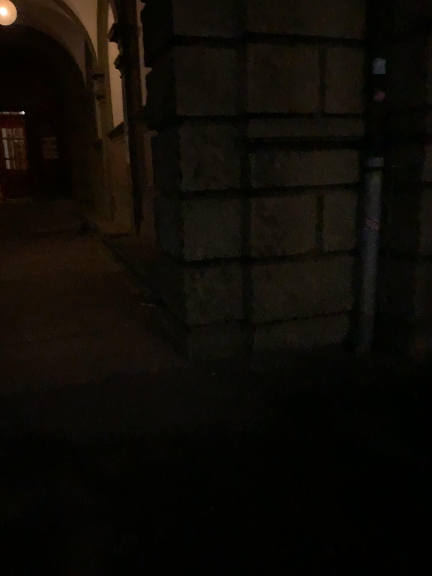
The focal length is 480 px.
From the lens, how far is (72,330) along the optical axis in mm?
4430

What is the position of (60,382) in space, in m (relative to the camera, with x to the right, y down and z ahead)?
(-1.11, 0.73, 3.46)

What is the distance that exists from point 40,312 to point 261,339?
94.8 inches

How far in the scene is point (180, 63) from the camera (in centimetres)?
326

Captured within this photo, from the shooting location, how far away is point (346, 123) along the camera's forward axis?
140 inches

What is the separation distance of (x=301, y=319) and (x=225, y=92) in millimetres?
1796

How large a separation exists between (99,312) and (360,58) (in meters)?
3.29

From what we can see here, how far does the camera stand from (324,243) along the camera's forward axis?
3709 millimetres

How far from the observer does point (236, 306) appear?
3697 millimetres

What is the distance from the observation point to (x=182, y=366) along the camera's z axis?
11.9 ft

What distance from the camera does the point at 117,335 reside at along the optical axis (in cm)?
434

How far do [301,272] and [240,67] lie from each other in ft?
5.05

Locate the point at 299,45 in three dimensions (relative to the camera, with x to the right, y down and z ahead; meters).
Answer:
(0.58, -1.63, 3.32)

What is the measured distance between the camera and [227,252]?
142 inches

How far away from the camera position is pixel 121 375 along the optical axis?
3535 mm

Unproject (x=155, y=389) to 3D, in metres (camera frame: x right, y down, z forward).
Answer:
(-0.41, 0.74, 3.31)
